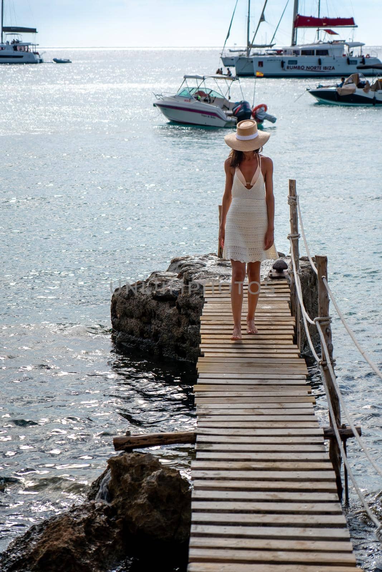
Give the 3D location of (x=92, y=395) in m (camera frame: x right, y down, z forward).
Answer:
(-1.27, 1.42, 8.65)

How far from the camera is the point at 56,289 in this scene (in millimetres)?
13219

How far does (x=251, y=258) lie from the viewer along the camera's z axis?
21.6 feet

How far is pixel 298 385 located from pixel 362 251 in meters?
10.8

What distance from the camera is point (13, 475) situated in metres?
6.77

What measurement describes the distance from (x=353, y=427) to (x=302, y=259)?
17.7 ft

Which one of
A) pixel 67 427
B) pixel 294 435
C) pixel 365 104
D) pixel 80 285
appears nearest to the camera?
pixel 294 435

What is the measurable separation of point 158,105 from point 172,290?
112 ft

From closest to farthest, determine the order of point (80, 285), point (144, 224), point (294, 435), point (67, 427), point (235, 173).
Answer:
point (294, 435), point (235, 173), point (67, 427), point (80, 285), point (144, 224)

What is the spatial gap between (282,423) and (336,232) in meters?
13.7

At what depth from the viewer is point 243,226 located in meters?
6.53

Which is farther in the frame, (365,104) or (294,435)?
(365,104)

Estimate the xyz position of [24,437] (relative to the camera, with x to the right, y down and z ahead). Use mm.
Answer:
(-1888, 1716, 7586)

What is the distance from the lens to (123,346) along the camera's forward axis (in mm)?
10172

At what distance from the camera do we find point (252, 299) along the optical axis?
22.6 ft

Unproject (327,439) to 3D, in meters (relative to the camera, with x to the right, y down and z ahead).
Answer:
(1.36, 1.53, 6.66)

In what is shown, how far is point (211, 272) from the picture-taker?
31.2 feet

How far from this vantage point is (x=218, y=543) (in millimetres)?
4164

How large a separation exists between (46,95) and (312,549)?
7795 cm

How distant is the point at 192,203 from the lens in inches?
890

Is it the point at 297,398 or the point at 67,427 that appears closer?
the point at 297,398

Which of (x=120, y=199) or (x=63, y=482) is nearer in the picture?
(x=63, y=482)

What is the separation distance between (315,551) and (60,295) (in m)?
9.42
